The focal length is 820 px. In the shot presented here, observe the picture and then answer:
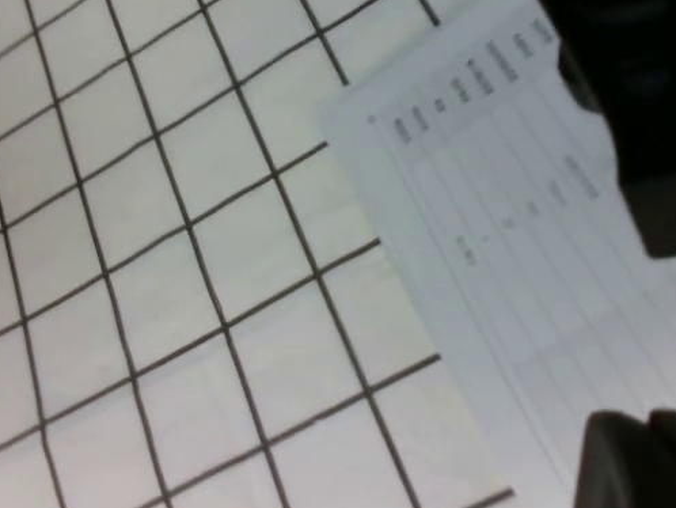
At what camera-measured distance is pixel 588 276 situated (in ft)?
0.808

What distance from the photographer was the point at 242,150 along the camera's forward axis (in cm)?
32.2

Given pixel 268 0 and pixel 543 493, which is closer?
pixel 543 493

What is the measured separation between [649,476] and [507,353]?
0.486 feet

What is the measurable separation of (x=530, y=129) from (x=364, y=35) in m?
0.082

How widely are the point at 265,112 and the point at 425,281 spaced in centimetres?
10.4

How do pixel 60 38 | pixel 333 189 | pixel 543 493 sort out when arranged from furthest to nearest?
pixel 60 38, pixel 333 189, pixel 543 493

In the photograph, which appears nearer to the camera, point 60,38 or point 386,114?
point 386,114

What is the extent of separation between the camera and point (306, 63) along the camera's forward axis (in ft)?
1.068

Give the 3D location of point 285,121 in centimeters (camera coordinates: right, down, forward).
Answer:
(-2.0, -5.2, 32.0)

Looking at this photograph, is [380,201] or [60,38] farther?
[60,38]

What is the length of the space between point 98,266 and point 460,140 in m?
0.153

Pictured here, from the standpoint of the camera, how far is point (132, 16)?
372 mm

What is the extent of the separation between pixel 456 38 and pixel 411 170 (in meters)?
0.053

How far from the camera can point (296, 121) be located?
31.7 centimetres

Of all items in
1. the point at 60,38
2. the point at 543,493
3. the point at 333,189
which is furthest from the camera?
the point at 60,38

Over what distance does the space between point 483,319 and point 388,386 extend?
0.042 m

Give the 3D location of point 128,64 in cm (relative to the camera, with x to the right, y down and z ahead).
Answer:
(-9.3, -8.4, 36.3)

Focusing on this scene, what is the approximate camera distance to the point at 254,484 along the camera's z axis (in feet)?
0.920

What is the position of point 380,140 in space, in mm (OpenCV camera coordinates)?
(15, -41, 295)

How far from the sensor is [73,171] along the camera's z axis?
1.156 ft

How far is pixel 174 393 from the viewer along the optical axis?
300 mm

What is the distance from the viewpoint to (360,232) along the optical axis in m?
0.285
